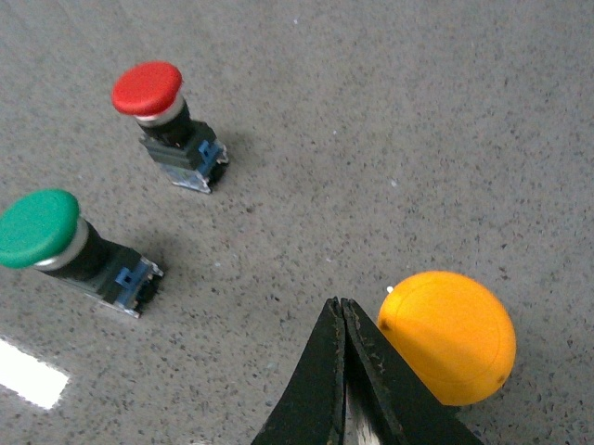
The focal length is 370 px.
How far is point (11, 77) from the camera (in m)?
0.36
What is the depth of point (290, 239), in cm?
21.9
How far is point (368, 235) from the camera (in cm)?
21.2
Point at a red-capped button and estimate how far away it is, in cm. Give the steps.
Position in the image: (147, 88)
Opposite edges: (113, 89), (178, 89)
Apparent span = 178 − 113 = 65 px
True span ≈ 3.4 cm
Distance = focal length × true span ÷ apparent span = 370 × 3.4 ÷ 65 = 19.4 cm
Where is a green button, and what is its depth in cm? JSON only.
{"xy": [38, 226], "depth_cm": 15.1}
